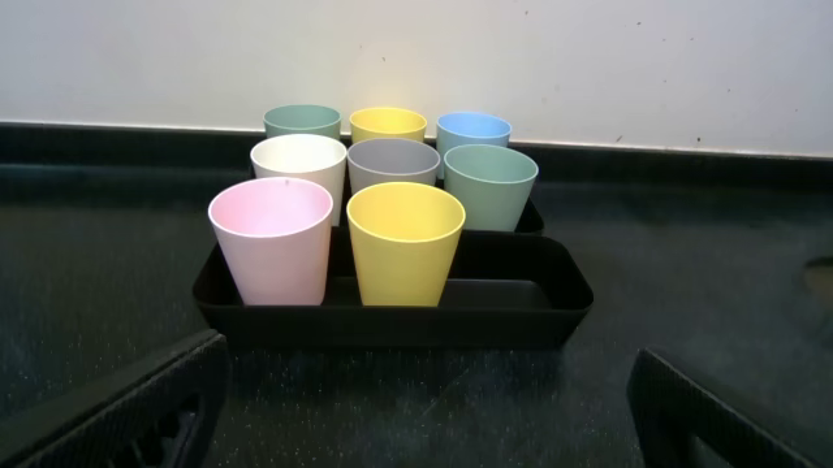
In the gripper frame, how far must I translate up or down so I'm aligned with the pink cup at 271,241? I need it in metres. down: 0.034 m
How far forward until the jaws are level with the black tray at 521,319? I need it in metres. approx. 0.153 m
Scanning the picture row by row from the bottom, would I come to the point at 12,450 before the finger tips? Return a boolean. true
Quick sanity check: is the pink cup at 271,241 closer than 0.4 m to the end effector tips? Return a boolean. true
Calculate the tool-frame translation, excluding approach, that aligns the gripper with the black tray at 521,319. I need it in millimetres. right: 64 mm / down: 96 mm
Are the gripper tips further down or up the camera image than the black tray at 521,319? down
